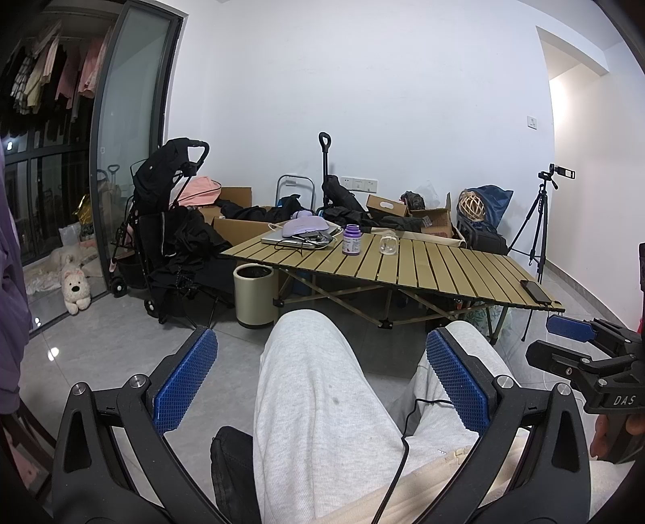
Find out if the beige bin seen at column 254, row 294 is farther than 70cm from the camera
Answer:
yes
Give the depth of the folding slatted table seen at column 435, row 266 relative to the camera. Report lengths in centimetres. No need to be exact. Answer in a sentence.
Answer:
Measured from the camera, the folding slatted table seen at column 435, row 266 is 78cm away.
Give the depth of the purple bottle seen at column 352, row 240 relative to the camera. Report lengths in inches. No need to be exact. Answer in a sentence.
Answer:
The depth of the purple bottle seen at column 352, row 240 is 32in.
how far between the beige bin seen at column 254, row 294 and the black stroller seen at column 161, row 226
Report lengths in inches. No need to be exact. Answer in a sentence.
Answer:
Measured point to point, the beige bin seen at column 254, row 294 and the black stroller seen at column 161, row 226 are 23in apart.
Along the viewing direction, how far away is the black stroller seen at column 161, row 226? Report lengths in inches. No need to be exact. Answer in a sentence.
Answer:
Relative to the camera, the black stroller seen at column 161, row 226 sits at a depth of 41in.
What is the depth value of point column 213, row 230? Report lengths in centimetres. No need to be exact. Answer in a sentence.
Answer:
The distance from the camera to point column 213, row 230 is 122cm.
